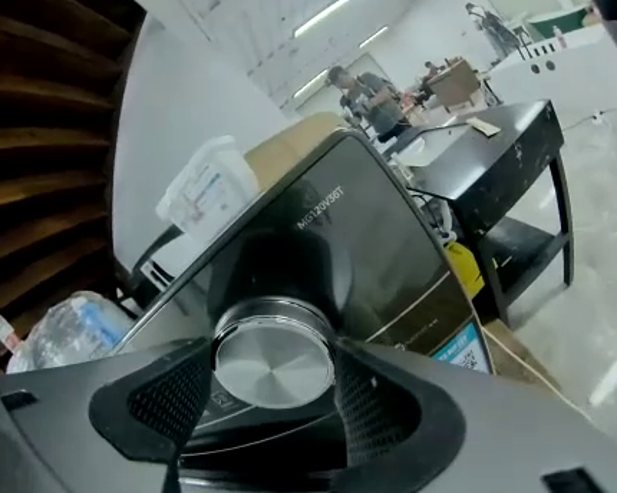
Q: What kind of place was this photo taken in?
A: An indoor workspace with white walls
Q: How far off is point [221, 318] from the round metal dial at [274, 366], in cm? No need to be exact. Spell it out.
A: Four centimetres
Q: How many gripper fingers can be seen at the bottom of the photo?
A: There are two gripper fingers.
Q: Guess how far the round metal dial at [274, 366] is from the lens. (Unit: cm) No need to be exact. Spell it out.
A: Nine centimetres
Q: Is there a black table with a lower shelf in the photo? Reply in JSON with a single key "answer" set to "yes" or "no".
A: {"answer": "yes"}
